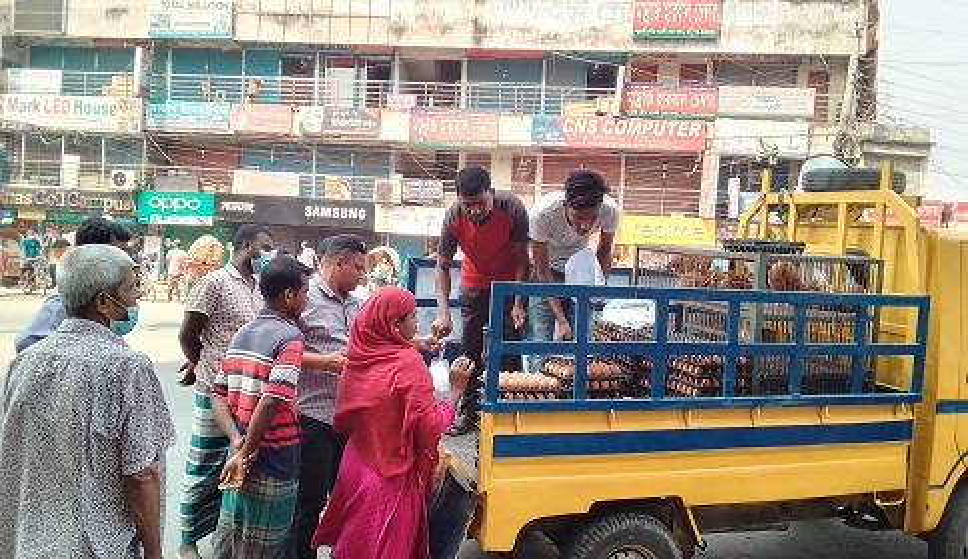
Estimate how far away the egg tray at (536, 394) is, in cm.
337.3
